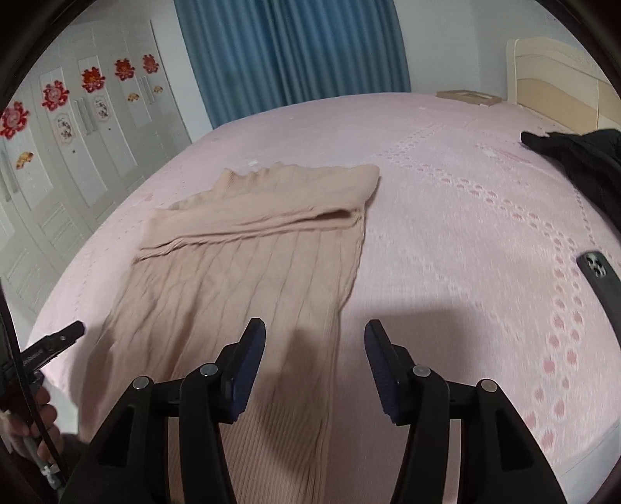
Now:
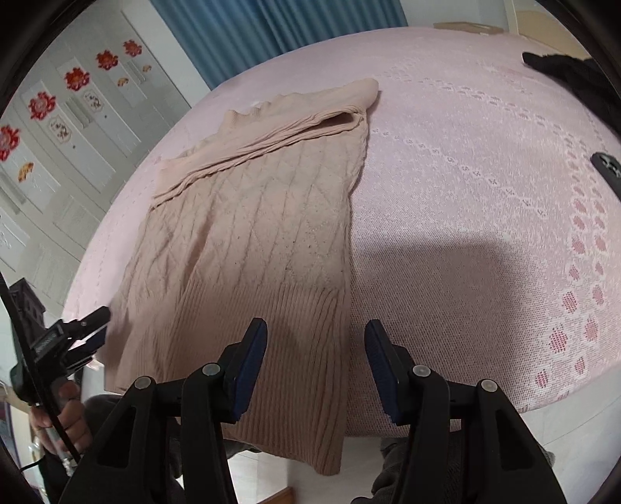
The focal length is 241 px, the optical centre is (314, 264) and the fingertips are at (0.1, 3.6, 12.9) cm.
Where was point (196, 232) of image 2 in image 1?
[182, 316]
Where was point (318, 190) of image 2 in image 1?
[309, 307]
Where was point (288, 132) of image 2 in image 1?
[284, 219]
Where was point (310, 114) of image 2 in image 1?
[307, 204]
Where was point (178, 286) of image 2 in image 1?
[162, 370]
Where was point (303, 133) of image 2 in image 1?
[298, 223]
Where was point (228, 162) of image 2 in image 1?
[219, 236]
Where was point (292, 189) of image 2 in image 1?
[283, 298]
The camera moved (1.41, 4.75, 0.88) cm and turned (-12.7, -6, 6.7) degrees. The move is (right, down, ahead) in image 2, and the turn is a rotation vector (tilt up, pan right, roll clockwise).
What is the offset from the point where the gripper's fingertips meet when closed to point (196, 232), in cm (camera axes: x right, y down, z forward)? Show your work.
In image 1: (182, 316)
Lens distortion: too large to triangulate
Estimated depth ≈ 22.0 cm
Right of the camera ≈ -11.8 cm
Down from the camera ≈ -3.2 cm
From the fingertips = (right, down, depth) - fingertips = (-11.8, -3.2, 22.0) - (0.1, 3.6, 12.9) = (-11.9, -6.8, 9.1) cm
Would the fingertips close on that exact spot? no
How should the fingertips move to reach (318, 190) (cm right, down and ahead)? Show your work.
In image 1: (309, 307)
Lens distortion: small
Corrected for the turn = (309, 307) rotated by (12.7, 6, -6.7) degrees = (336, 252)
Parallax in y = 252 - 190 = 62 px
Pixels from centre = 252 - 264 = -12 px
Depth = (focal length · move down - pixels from centre · move ahead) / parallax = (241 · 4.75 - (-12) · 0.88) / 62 = (1144.75 - (-10.56)) / 62 = 1155.31 / 62 = 18.6 cm
Right of the camera ≈ 0.3 cm
Down from the camera ≈ -5.9 cm
From the fingertips = (right, down, depth) - fingertips = (0.3, -5.9, 18.6) - (0.1, 3.6, 12.9) = (0.2, -9.5, 5.7) cm
Would the fingertips close on that exact spot? no
